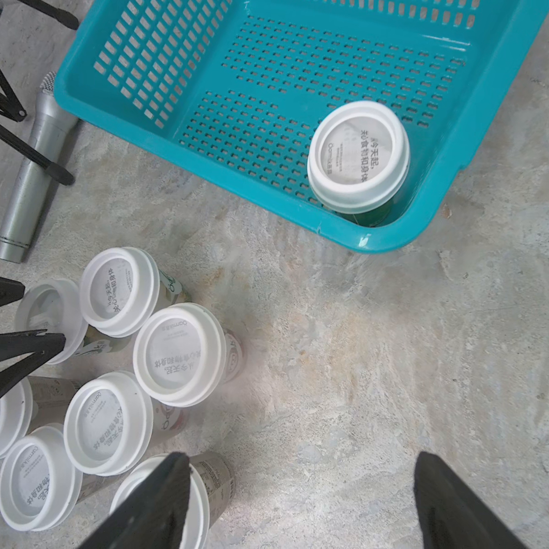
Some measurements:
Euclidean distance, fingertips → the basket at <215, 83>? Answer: Around 40.8 centimeters, I'd say.
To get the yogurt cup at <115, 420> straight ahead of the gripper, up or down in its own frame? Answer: Move the gripper down.
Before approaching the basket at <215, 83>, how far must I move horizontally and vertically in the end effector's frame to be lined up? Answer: The gripper should go 10.8 centimeters to the left and 12.9 centimeters up.
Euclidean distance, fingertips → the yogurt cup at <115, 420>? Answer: Around 21.3 centimeters, I'd say.
